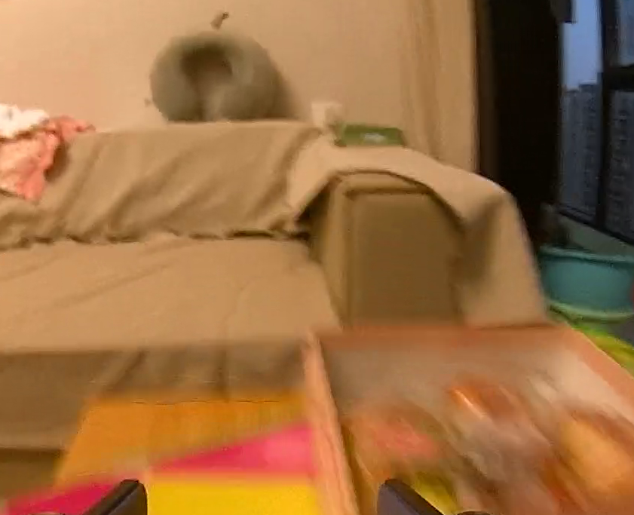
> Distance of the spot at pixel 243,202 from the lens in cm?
132 cm
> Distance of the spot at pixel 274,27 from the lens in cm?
147 cm
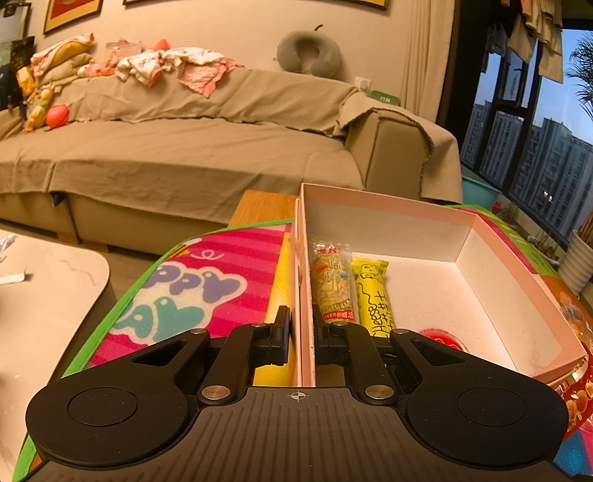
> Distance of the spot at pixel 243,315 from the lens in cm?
19 cm
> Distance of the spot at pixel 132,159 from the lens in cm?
71 cm
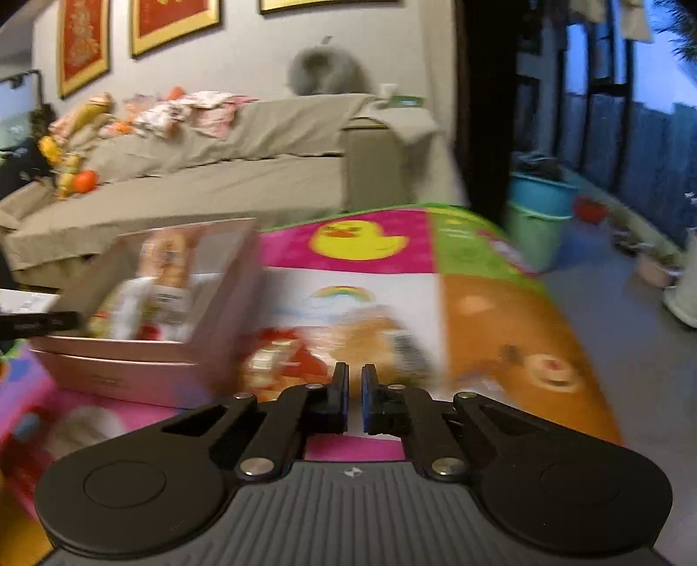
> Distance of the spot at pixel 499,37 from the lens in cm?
80 cm
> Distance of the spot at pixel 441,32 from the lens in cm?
80 cm
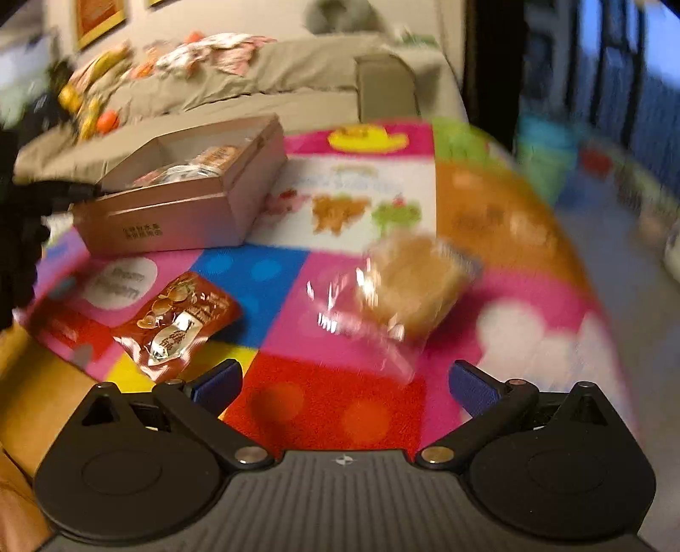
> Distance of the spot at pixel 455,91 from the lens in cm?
65 cm
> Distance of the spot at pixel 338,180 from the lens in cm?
34 cm
